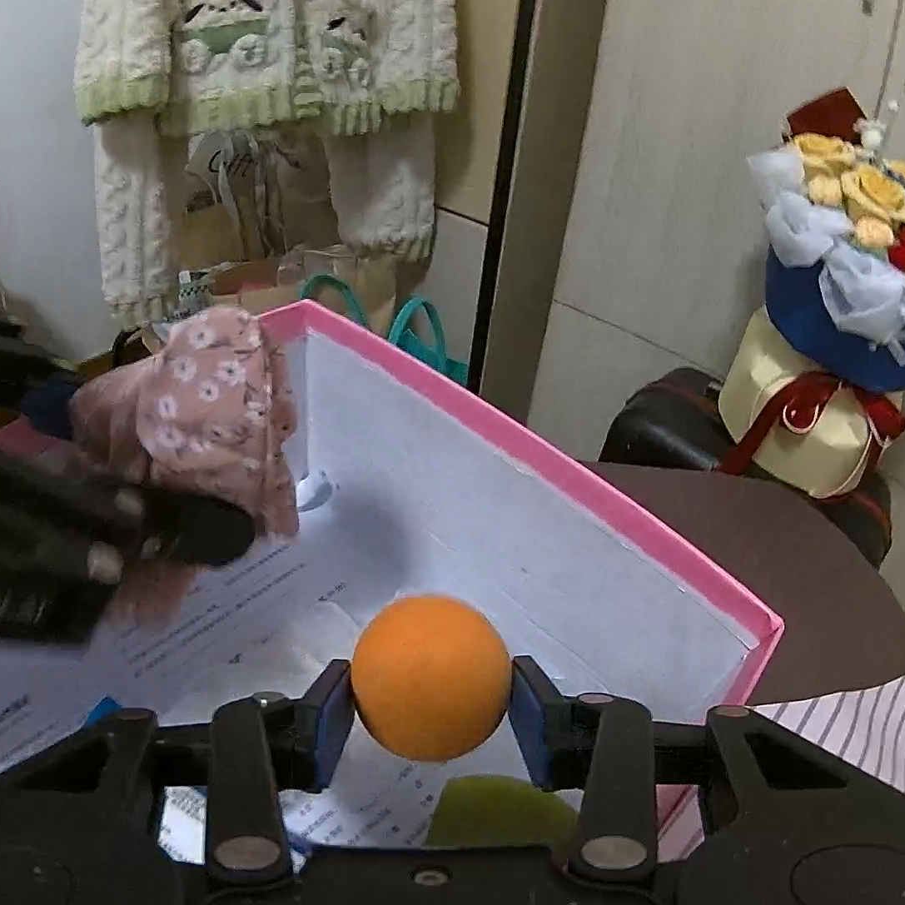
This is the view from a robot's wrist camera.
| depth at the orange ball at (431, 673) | 4.8in |
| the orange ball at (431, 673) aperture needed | 1.3in |
